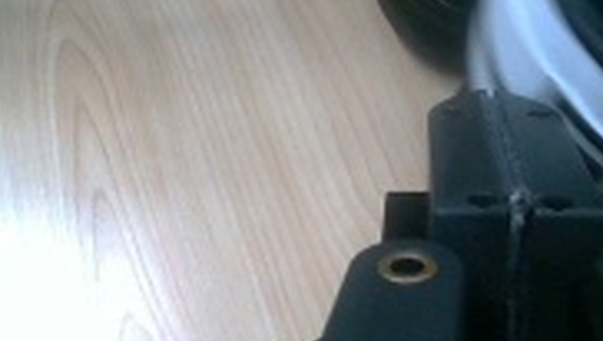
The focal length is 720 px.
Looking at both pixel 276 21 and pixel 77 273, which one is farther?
pixel 276 21

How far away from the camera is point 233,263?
0.323 meters

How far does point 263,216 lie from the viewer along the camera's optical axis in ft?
1.090

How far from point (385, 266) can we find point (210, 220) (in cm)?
26.1

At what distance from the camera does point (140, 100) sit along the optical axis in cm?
36.3

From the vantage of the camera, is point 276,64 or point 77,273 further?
point 276,64

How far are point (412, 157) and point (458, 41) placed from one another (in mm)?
59

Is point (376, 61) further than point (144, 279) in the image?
Yes

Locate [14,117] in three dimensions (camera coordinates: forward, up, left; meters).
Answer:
(0.362, 0.026, 0.132)

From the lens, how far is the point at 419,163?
13.39 inches

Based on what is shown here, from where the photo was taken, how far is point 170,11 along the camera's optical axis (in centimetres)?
38.6

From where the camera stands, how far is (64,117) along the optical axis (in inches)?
14.19

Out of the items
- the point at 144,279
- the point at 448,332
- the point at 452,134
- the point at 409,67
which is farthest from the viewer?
the point at 409,67

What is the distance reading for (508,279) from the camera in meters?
0.082

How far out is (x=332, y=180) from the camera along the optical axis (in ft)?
1.110

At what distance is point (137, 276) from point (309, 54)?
0.135 meters

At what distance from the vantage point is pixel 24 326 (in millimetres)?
316

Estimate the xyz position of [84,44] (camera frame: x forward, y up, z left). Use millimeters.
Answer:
(379, 64, 107)

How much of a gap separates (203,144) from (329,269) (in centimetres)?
8.6

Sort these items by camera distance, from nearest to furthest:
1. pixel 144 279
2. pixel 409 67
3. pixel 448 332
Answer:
pixel 448 332
pixel 144 279
pixel 409 67

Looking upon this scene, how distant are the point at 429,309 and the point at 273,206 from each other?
267 millimetres

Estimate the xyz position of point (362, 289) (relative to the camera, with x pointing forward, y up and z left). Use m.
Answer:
(0.073, -0.012, -0.006)

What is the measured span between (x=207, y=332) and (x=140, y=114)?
0.368 feet
